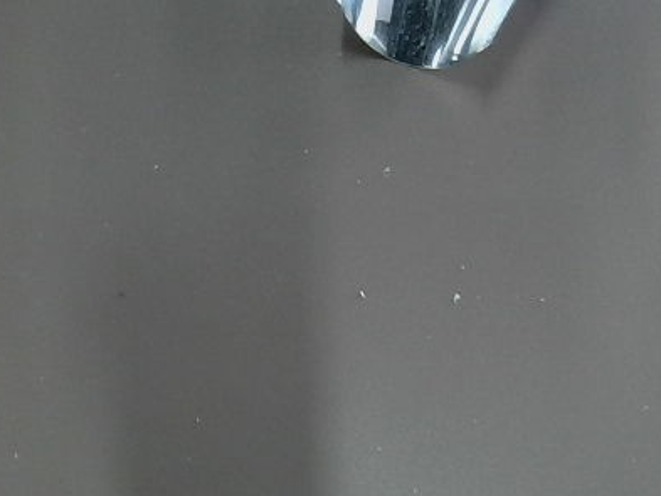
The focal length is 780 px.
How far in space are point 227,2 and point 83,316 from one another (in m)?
0.153

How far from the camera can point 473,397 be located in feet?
1.107

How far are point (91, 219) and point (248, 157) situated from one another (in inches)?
2.95

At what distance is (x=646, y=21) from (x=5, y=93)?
0.931 feet

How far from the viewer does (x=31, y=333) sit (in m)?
0.357

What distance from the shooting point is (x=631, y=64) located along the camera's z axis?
12.91 inches

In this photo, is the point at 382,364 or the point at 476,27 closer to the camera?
the point at 476,27

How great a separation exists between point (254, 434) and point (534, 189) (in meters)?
0.163

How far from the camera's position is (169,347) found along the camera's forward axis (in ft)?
1.150

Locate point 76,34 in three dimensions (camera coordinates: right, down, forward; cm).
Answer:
(-11.2, -9.5, 35.3)

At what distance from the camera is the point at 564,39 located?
13.02 inches

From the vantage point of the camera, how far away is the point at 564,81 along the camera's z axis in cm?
33.1

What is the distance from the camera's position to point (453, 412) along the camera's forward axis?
1.110 ft

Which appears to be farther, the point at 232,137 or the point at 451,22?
the point at 232,137

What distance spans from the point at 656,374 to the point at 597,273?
5.1 cm

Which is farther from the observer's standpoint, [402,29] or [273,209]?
[273,209]

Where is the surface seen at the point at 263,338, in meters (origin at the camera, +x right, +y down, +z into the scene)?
(-0.029, 0.040, 0.346)

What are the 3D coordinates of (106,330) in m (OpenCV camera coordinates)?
(-0.099, 0.037, 0.353)

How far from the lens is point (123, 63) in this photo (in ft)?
1.151

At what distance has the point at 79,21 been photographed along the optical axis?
0.353 m

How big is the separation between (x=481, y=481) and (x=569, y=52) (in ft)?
0.626
